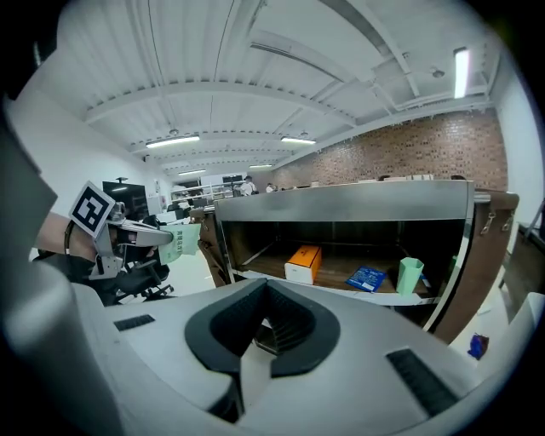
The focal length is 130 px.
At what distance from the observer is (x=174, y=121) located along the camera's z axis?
6.247ft

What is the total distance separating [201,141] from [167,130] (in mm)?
1085

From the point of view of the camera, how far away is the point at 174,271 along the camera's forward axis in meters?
1.868

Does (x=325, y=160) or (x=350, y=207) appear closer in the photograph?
(x=350, y=207)

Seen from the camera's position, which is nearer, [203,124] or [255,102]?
[255,102]

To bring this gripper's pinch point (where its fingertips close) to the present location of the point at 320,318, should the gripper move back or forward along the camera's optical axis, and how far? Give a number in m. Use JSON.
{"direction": "back", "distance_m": 0.051}

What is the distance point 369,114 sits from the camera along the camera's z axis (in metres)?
2.218

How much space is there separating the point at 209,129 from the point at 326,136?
3.355 metres

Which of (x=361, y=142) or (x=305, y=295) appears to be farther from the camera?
(x=361, y=142)

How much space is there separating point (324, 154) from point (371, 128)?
1.587 metres

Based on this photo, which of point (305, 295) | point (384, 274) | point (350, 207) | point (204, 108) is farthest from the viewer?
point (204, 108)

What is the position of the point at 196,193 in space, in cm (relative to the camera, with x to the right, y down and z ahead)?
(-267.0, -84.2, 426.7)

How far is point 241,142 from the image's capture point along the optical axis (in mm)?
3676

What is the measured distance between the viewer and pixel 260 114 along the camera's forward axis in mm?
2378

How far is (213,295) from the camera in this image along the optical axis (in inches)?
3.09

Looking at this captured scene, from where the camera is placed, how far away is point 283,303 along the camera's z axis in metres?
0.084

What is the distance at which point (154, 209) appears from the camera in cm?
257.8

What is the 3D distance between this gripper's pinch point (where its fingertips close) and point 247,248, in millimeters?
516

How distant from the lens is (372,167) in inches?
102.37

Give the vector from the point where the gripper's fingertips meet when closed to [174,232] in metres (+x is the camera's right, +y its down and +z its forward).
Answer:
(-0.195, -0.019, 0.128)

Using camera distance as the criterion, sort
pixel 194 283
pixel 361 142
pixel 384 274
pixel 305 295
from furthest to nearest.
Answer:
pixel 361 142 > pixel 194 283 > pixel 384 274 > pixel 305 295

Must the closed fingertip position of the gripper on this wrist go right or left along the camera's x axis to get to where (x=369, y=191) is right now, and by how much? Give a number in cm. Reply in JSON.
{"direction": "right", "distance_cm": 19.8}

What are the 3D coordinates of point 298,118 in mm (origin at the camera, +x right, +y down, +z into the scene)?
(689, -2385, 2651)

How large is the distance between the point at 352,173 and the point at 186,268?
4423 millimetres

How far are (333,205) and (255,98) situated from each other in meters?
2.664

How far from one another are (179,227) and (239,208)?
18.7cm

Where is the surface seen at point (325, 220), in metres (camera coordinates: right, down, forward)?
(0.122, 0.007, 0.268)
